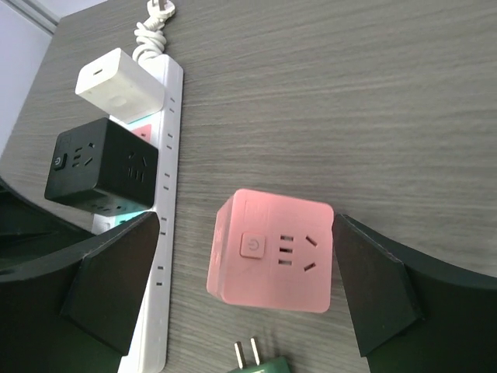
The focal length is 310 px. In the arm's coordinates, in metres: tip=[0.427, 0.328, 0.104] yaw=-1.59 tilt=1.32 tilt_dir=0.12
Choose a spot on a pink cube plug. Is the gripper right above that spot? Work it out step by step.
Pink cube plug: at (272, 248)
Going straight down, the gripper lands at: (253, 227)
Gap right in the image: about 0.007 m
Gap up in the image: about -0.010 m
Image right, in the arm's axes = (cos(yaw), sin(yaw)) = (cos(-1.59), sin(-1.59)) = (-0.019, -1.000)
Image up, in the arm's axes = (-sin(yaw), cos(yaw)) = (1.000, -0.019)
Move = gap right * image right + gap up * image up = 0.007 * (-0.019, -1.000) + (-0.010) * (1.000, -0.019) = (-0.010, -0.007) m
Goal = tip + move = (0.427, 0.328) + (-0.010, -0.007) = (0.417, 0.321) m
Distance to move = sqrt((-0.010)^2 + (-0.007)^2) = 0.012 m
Lined up (within 0.02 m)? 0.012 < 0.02, so yes
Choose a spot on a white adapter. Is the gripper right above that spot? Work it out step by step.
White adapter: at (119, 90)
Going straight down, the gripper lands at: (253, 227)
Gap right in the image: about -0.127 m
Gap up in the image: about 0.137 m
Image right, in the arm's axes = (cos(yaw), sin(yaw)) = (cos(-1.59), sin(-1.59)) = (-0.019, -1.000)
Image up, in the arm's axes = (-sin(yaw), cos(yaw)) = (1.000, -0.019)
Move = gap right * image right + gap up * image up = -0.127 * (-0.019, -1.000) + 0.137 * (1.000, -0.019) = (0.139, 0.124) m
Goal = tip + move = (0.427, 0.328) + (0.139, 0.124) = (0.566, 0.452) m
Distance to move = sqrt(0.139^2 + 0.124^2) = 0.186 m
Lined up (within 0.02 m)? 0.186 >= 0.02, so no
